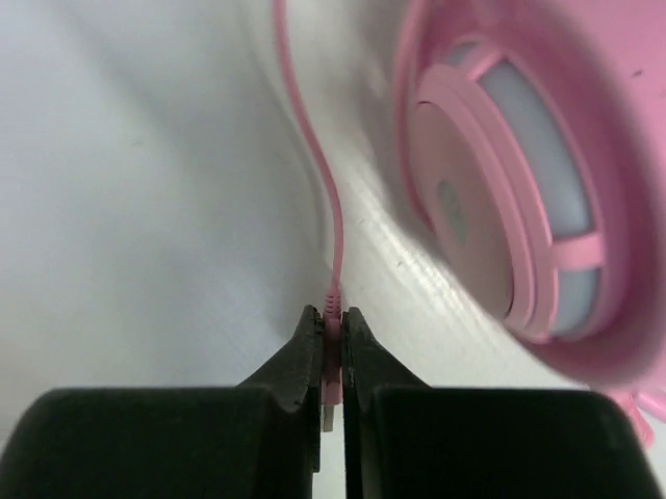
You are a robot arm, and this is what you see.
Looking through the camera, point [510, 238] is about 0.079 m away.
A string stretched from point [228, 61] to point [39, 258] would measure 0.101 m.
The Euclidean distance from point [510, 238] to point [620, 313] measures 0.024 m.
